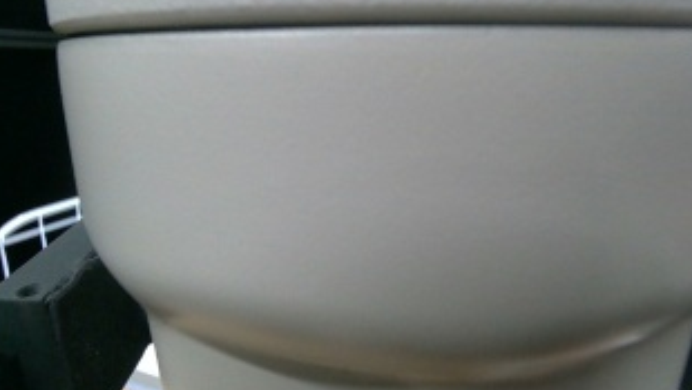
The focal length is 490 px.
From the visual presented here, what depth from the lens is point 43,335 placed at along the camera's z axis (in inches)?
2.62

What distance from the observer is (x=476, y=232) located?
0.141 feet

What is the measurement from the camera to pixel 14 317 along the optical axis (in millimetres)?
66

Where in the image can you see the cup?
(429, 215)

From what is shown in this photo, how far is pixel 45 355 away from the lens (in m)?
0.068

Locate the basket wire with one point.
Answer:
[21, 237]
